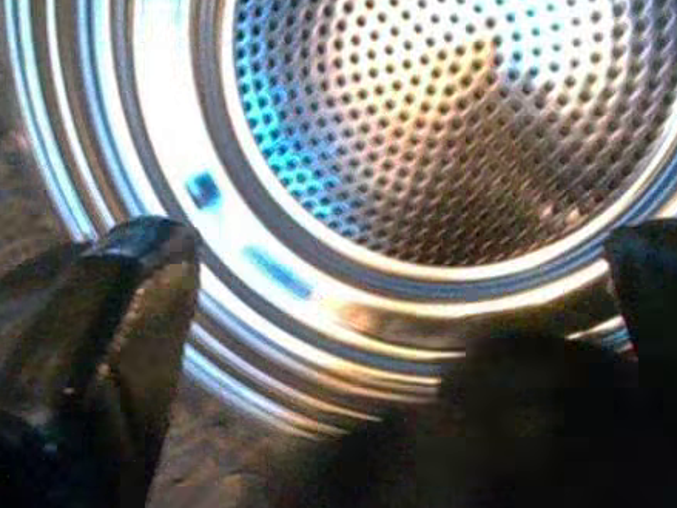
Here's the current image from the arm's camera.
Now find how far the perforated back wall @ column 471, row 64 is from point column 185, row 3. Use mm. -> About 205 mm.
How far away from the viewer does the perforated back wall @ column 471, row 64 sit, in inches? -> About 17 in.
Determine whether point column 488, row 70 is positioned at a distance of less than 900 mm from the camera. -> Yes.
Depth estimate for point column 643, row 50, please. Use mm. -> About 417 mm.
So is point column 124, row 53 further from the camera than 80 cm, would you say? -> No.
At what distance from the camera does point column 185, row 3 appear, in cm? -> About 44 cm.
